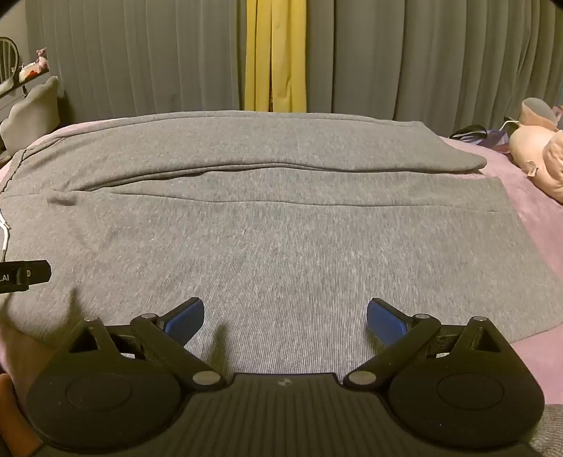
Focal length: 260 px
pixel (87, 226) depth	27.8 cm.
pixel (104, 367) distance from viewpoint	5.2 cm.
distance camera to pixel (429, 116)	103.4 cm.
range to pixel (155, 172)	34.8 cm.
pixel (429, 116) distance from pixel (104, 367)	136.3 cm.
spatial distance pixel (298, 302) to pixel (286, 215)	11.6 cm.
